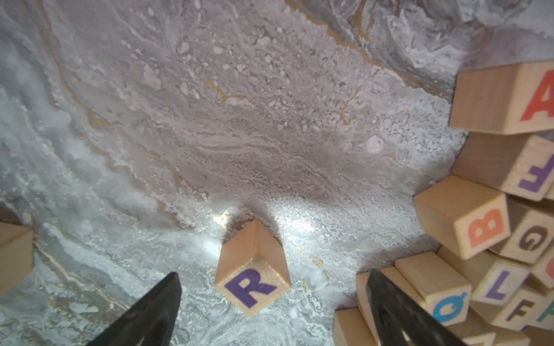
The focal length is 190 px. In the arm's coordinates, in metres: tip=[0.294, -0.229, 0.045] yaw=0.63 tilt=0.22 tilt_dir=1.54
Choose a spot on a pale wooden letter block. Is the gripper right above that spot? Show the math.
Pale wooden letter block: pixel (252, 279)
Spot straight below the gripper: (273, 272)
Error right in the picture ≈ -0.011 m
Error up in the picture ≈ -0.003 m
Picture right, in the arm's axes = (cos(yaw), sin(yaw)) = (cos(0.63), sin(0.63)) = (0.808, 0.589)
Picture up, in the arm's axes = (-sin(yaw), cos(yaw)) = (-0.589, 0.808)
Move = error right × picture right + error up × picture up = -0.011 × (0.808, 0.589) + (-0.003) × (-0.589, 0.808) = (-0.007, -0.009) m
Goal = tip + move = (0.294, -0.229) + (-0.007, -0.009) = (0.287, -0.238) m
Distance to move = √((-0.007)² + (-0.009)²) = 0.011 m
Lined up (within 0.02 m)? 0.011 < 0.02, so yes
